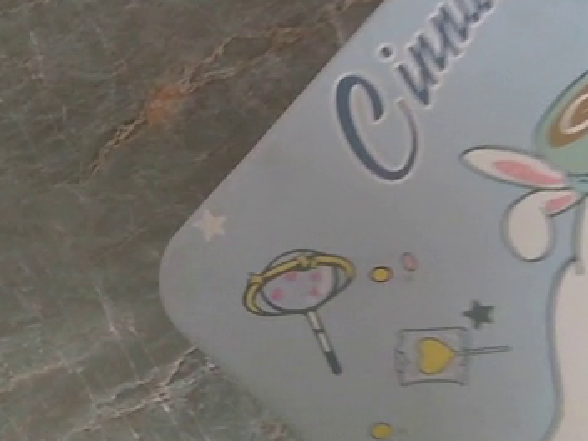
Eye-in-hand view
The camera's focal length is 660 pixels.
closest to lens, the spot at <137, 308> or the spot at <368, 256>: the spot at <368, 256>
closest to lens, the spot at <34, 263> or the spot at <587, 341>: the spot at <587, 341>
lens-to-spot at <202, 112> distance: 210 mm
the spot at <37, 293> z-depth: 195 mm
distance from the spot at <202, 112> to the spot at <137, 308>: 65 mm
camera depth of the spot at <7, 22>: 206 mm
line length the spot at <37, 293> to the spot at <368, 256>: 113 mm
